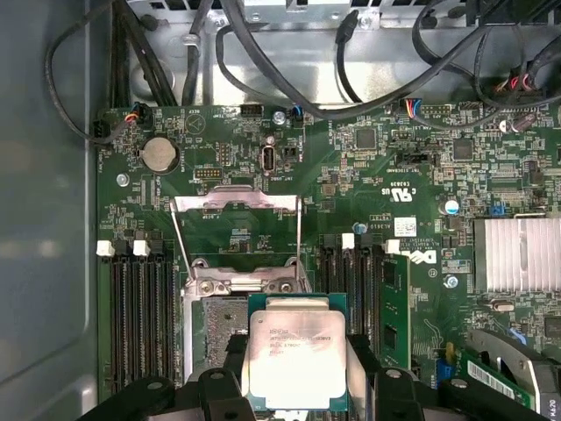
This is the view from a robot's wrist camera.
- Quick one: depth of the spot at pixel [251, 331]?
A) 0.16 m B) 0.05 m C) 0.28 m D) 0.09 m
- A)
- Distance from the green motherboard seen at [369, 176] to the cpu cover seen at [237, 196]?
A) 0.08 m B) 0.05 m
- A)
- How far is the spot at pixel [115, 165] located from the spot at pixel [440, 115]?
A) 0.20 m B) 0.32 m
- A)
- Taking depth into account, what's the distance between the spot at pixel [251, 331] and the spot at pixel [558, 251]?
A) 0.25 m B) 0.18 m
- B)
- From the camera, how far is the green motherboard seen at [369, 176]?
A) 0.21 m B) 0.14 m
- A)
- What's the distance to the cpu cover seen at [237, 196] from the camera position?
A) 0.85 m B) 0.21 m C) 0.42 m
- B)
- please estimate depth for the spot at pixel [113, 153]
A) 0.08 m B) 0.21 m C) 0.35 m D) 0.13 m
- B)
